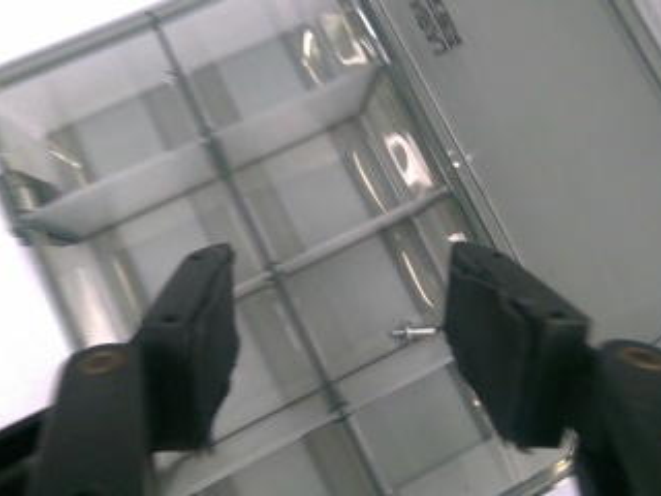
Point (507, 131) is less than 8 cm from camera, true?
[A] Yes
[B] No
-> [B]
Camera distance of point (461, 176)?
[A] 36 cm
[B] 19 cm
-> [B]
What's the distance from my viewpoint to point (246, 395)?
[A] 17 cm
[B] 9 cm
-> [A]
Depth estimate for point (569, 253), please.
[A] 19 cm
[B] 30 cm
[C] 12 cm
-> [A]
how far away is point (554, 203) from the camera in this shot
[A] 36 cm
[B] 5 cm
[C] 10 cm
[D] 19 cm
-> [D]
